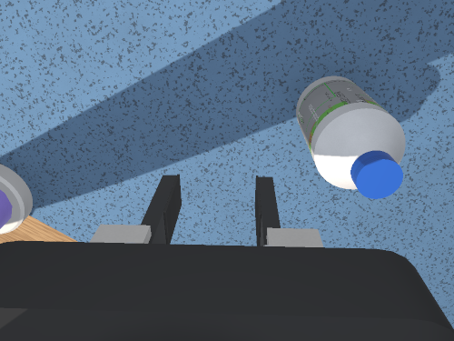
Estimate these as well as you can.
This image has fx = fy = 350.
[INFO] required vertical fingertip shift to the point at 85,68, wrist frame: 1.4 cm up
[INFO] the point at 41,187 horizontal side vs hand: Left
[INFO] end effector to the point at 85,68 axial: 20.4 cm
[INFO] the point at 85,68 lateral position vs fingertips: 14.3 cm left
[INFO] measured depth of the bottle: 24.2 cm
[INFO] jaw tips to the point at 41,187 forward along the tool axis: 20.7 cm
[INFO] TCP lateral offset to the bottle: 8.7 cm right
